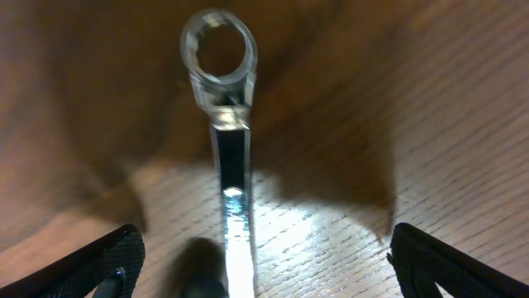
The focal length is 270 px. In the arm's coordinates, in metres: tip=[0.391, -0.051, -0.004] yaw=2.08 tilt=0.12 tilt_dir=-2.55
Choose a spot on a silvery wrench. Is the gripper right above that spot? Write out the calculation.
Silvery wrench: pixel (223, 92)
Spot straight below the gripper: (261, 234)
Gap right in the image ≈ -0.011 m
Gap up in the image ≈ 0.053 m
Image right, in the arm's axes = (cos(yaw), sin(yaw)) = (cos(2.08), sin(2.08)) = (-0.487, 0.873)
Image up, in the arm's axes = (-sin(yaw), cos(yaw)) = (-0.873, -0.487)
Move = gap right · image right + gap up · image up = -0.011 · (-0.487, 0.873) + 0.053 · (-0.873, -0.487) = (-0.041, -0.035) m
New position = tip + move = (0.391, -0.051) + (-0.041, -0.035) = (0.350, -0.086) m
Distance to move = √((-0.041)² + (-0.035)²) = 0.054 m
Lined up (within 0.02 m)? 0.054 ≥ 0.02, so no
